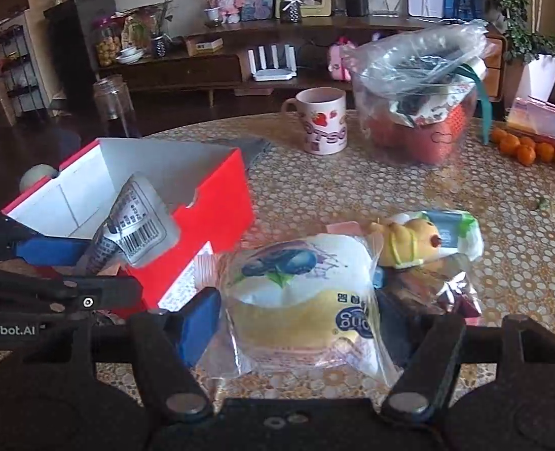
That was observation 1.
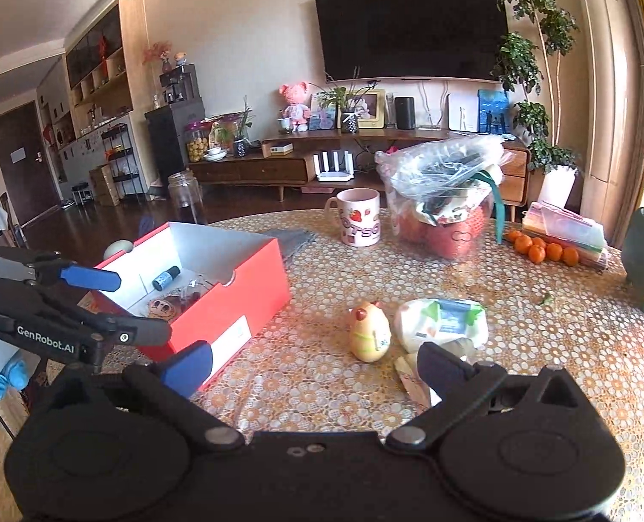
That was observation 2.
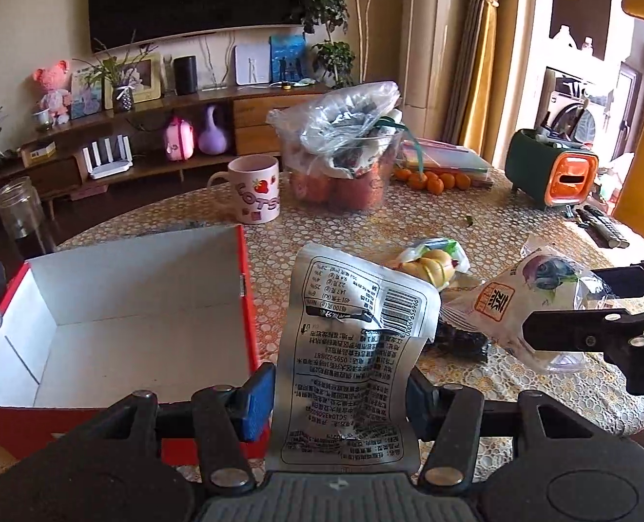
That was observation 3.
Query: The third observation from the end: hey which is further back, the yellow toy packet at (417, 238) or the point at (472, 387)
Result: the yellow toy packet at (417, 238)
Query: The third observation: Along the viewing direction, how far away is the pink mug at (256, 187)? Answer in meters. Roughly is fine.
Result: 0.55 m
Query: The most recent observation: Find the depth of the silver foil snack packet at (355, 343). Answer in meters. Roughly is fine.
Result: 0.14 m
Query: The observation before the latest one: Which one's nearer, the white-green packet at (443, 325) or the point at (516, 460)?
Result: the point at (516, 460)
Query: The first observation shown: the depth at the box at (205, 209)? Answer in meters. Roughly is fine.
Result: 0.40 m
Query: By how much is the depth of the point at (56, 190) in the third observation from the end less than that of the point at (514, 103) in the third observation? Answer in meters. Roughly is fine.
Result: 1.11 m
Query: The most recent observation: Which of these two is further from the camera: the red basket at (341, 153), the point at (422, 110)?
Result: the point at (422, 110)
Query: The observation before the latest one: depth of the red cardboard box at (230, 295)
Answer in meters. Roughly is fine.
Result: 0.37 m
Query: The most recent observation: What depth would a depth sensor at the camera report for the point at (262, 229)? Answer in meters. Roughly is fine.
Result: 0.58 m
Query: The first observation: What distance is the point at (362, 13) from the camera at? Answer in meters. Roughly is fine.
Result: 1.72 m
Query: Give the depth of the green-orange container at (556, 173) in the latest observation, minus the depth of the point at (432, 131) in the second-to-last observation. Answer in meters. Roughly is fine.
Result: -1.12 m
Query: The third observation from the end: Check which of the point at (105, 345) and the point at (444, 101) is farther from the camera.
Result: the point at (444, 101)
